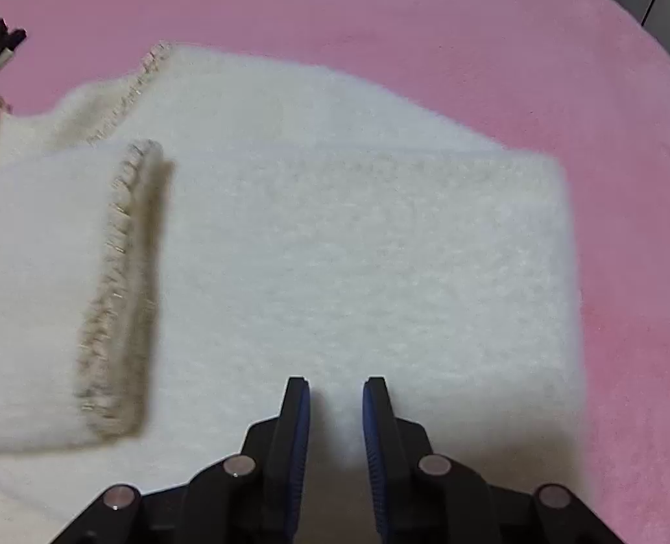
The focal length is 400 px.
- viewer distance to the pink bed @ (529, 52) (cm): 26
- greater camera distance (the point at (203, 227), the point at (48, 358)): point at (203, 227)
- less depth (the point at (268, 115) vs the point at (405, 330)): point at (405, 330)
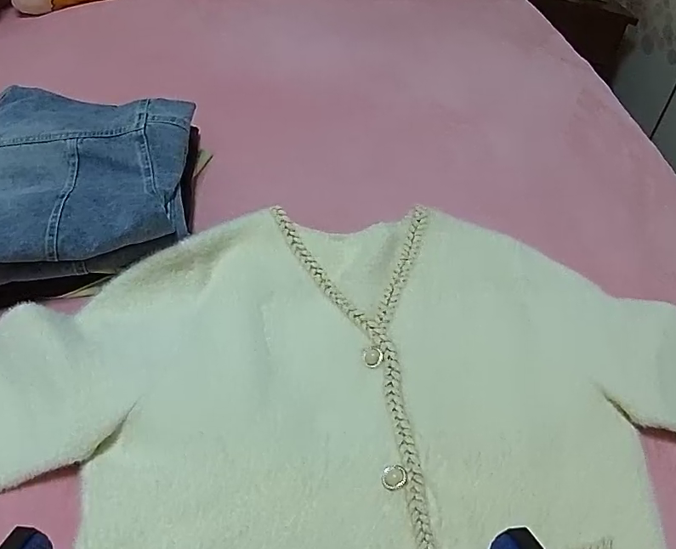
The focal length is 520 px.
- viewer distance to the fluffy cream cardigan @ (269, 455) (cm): 44
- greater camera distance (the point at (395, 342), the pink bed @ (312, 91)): pink bed @ (312, 91)
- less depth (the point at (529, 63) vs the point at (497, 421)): point at (497, 421)
